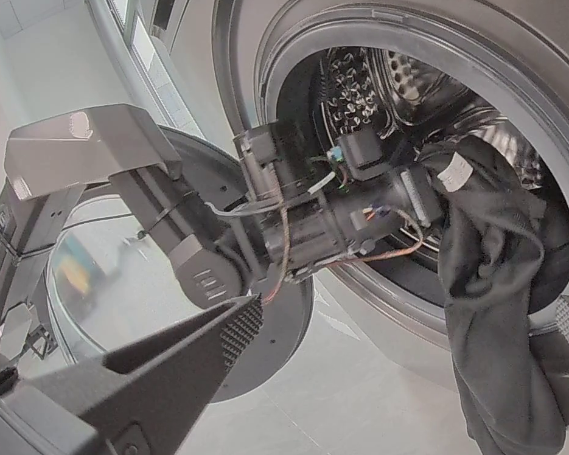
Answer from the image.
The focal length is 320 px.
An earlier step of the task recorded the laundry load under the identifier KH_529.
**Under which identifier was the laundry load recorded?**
KH_529

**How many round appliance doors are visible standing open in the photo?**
One round appliance door is standing open.

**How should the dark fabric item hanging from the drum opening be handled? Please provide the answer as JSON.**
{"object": "dark fabric item", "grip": "hold a gathered fold firmly", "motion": "pull slowly and steadily out of the drum", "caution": "avoid snagging the fabric on the door or rim"}

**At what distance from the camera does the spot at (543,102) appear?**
9.3 cm

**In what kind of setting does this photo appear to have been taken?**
The photo shows an indoor area with a pale floor, in front of an open front-loading laundry appliance.

